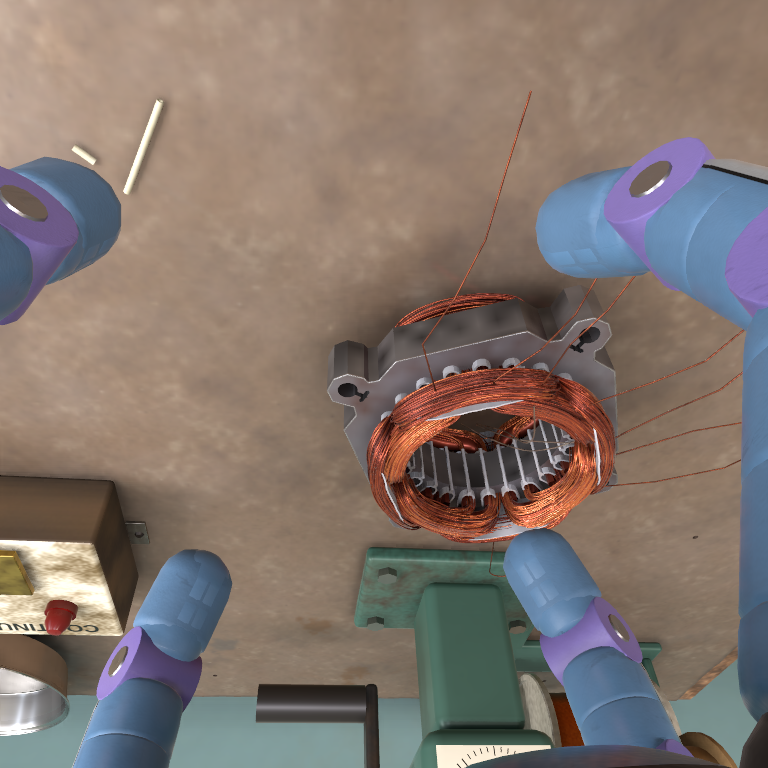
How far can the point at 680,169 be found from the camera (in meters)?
0.111

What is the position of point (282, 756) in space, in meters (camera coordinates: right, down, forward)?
(-0.097, 0.355, 0.619)

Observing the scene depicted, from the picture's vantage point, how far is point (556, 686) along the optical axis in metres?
0.624

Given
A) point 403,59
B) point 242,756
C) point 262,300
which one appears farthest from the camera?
point 242,756

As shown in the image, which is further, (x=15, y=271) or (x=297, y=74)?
(x=297, y=74)

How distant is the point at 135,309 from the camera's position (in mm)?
298

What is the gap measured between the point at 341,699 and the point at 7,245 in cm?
37.5

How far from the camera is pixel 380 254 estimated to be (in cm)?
28.2

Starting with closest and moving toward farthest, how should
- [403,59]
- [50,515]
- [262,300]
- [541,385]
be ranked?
[403,59]
[541,385]
[262,300]
[50,515]

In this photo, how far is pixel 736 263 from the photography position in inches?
3.38

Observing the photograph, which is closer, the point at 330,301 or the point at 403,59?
the point at 403,59

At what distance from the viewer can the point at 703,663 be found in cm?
59.9

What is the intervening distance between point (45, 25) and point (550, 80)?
174mm

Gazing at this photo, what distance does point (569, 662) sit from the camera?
0.174 meters

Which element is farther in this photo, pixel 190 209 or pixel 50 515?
pixel 50 515

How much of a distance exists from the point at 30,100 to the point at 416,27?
0.457 ft

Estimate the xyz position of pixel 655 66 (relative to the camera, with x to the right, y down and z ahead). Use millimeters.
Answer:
(97, -113, 232)

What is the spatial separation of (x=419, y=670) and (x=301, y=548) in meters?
0.118

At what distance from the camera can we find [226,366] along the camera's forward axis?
0.324 m

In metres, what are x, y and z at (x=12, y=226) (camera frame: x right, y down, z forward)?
(-0.059, -0.025, 0.103)

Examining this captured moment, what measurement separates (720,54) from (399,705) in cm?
63.2

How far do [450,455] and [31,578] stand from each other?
24.8 centimetres

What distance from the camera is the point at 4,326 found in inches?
11.88
